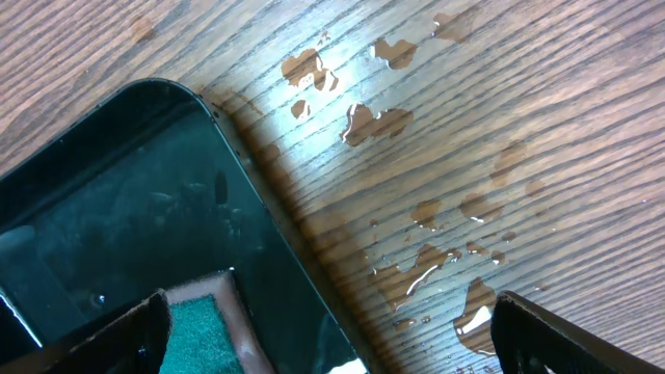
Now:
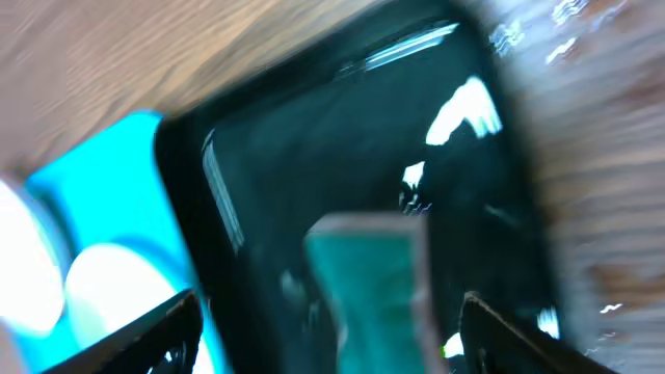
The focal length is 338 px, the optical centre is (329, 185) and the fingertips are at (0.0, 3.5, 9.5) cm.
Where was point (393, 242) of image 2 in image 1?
[203, 308]
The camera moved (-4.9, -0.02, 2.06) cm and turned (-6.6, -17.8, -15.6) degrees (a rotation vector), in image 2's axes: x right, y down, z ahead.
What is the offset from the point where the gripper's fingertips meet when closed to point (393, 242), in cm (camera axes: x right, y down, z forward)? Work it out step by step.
Match in image 1: (203, 308)
Lens distortion: small
Corrected for the turn = (203, 308) rotated by (6.6, 17.8, 15.6) degrees = (294, 238)
Shift in x = 294 - 393 = -99 px
Pixels from centre = 294 - 329 = -35 px
Depth = (focal length * move right - pixels from centre * move ahead) / shift = (338 * (-4.9) - (-35) * 2.06) / (-99) = (-1656.2 - (-72.1)) / (-99) = -1584.1 / (-99) = 16.0 cm
Right of the camera = (x - centre x) * depth / focal length = (393 - 329) * 16.0 / 338 = 3.0 cm
Down from the camera = (y - centre y) * depth / focal length = (242 - 185) * 16.0 / 338 = 2.7 cm
Offset = (right, down, depth) - fingertips = (3.0, 2.7, 16.0) - (0.0, 3.5, 9.5) = (3.0, -0.8, 6.5) cm
Between the fingers? no
